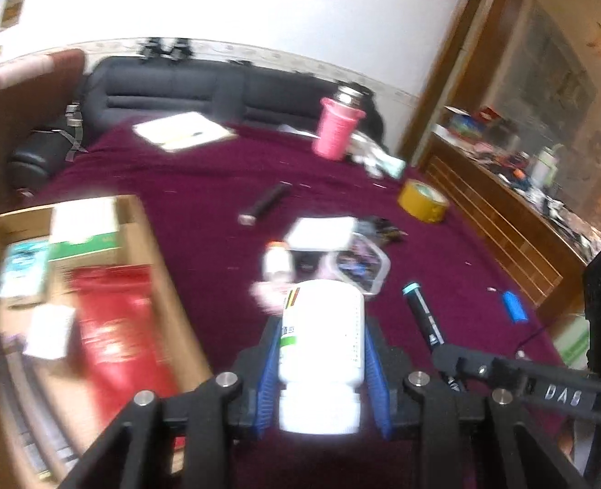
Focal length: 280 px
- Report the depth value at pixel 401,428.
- 60 millimeters
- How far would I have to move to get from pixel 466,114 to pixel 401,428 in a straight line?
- 1513 millimeters
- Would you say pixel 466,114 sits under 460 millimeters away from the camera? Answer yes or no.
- No
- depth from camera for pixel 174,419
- 63 millimeters
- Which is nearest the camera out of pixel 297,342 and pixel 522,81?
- Pixel 297,342
